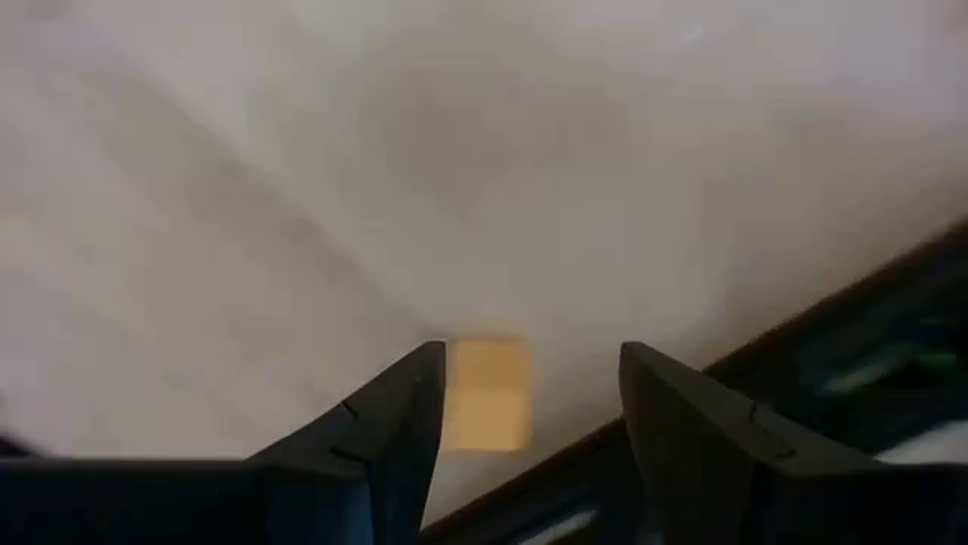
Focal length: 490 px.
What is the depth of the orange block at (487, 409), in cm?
18.7
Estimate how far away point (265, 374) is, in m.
0.21
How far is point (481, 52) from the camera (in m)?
0.14
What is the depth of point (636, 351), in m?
0.10
